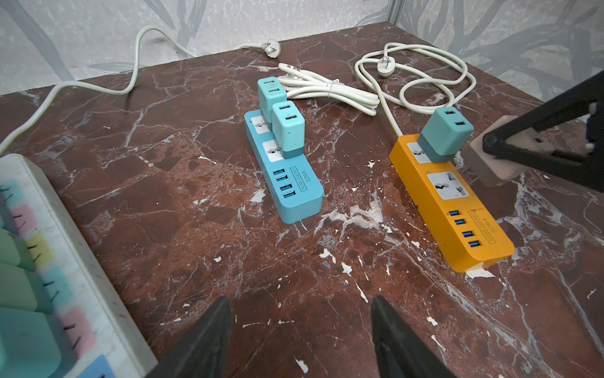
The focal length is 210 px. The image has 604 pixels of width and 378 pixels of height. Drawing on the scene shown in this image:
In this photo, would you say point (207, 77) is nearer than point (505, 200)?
No

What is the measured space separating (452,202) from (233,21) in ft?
1.766

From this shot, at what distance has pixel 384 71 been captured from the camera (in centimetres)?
41.2

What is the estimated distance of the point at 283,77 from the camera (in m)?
0.367

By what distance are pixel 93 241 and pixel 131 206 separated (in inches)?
1.75

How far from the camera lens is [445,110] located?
0.781ft

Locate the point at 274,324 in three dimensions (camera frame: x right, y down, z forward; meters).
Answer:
(-0.022, 0.110, 0.181)

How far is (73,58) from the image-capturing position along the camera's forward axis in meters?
0.387

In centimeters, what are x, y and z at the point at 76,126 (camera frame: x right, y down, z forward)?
(-32.9, -8.4, 31.0)

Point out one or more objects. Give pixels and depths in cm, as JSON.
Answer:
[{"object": "pale pink plug", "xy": [476, 165], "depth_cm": 19.8}, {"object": "free socket", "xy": [446, 186], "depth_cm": 24.0}, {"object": "orange power strip", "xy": [450, 209], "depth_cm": 21.9}, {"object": "shorter blue power strip", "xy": [288, 183], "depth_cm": 22.9}]

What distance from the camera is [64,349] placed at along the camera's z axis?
136 millimetres

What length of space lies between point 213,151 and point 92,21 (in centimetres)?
34.0

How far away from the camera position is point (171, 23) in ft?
1.388

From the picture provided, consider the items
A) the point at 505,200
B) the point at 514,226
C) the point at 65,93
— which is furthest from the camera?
the point at 65,93

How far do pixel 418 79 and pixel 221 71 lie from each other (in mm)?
377

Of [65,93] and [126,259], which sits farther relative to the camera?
[65,93]

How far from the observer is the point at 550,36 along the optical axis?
0.415m

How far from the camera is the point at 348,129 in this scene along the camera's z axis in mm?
335
